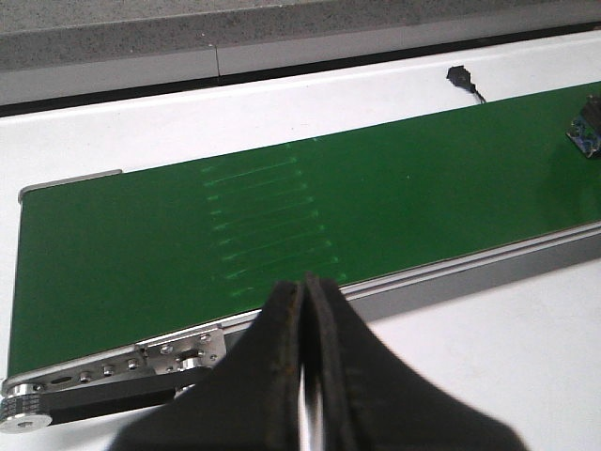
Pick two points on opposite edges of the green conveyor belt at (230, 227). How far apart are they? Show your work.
Real size ≈ 45.4 cm
Endpoints: (16, 284), (567, 139)
Size in the image = √((567 - 16)² + (284 - 139)²) = 570 px
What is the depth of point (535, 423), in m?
0.329
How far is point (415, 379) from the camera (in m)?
0.073
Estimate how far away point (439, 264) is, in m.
0.333
